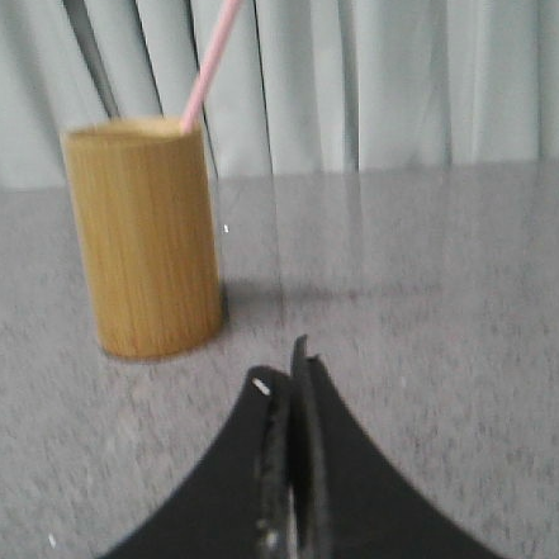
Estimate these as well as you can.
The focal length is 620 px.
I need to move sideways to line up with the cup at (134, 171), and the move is 8.1cm left.
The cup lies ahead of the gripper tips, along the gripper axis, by 23.2cm.
